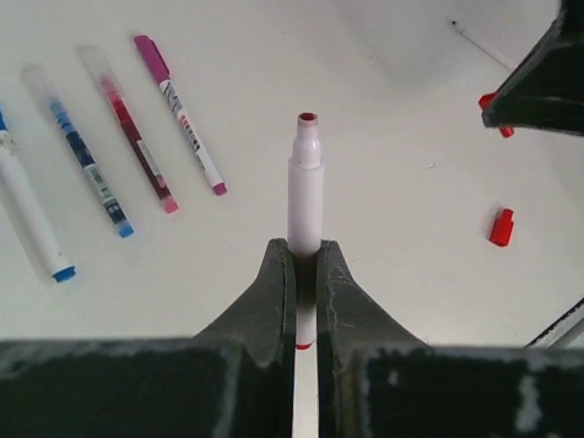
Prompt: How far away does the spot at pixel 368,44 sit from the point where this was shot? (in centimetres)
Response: 43.1 centimetres

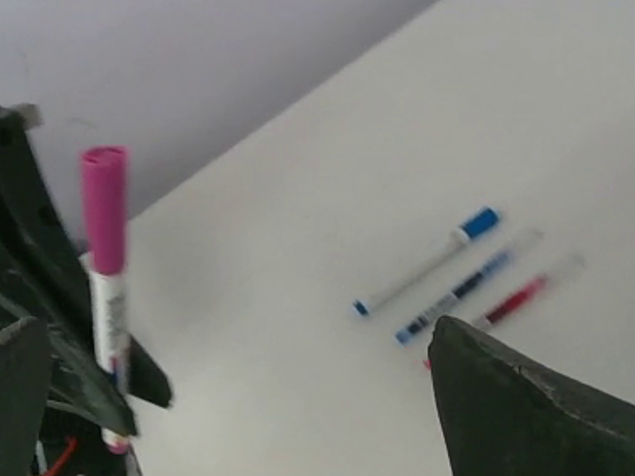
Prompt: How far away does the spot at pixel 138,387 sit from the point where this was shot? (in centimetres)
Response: 22.9 centimetres

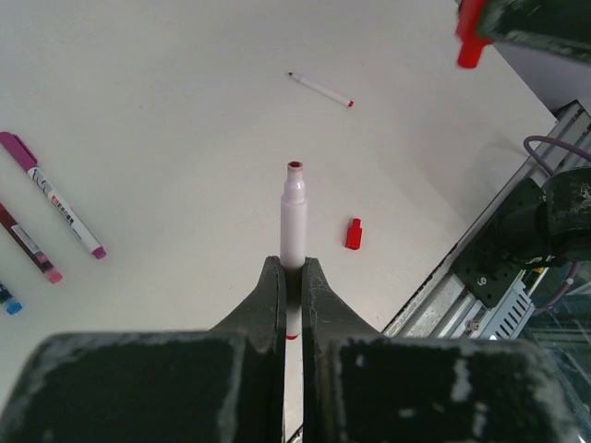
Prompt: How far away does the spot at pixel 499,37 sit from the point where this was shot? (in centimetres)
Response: 13.5 centimetres

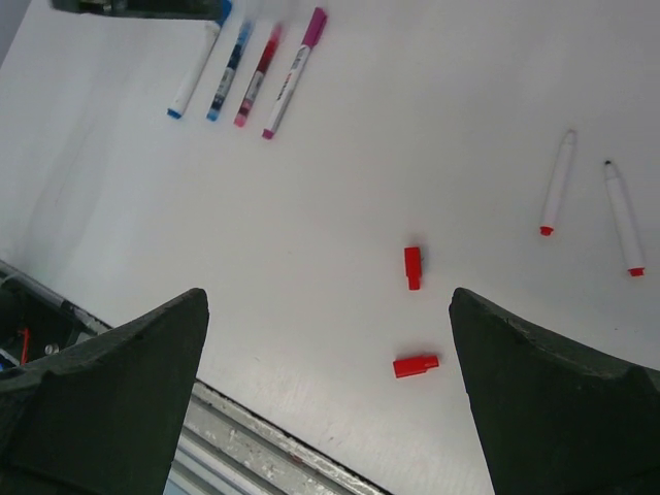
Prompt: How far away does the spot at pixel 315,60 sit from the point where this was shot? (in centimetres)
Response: 39.8 centimetres

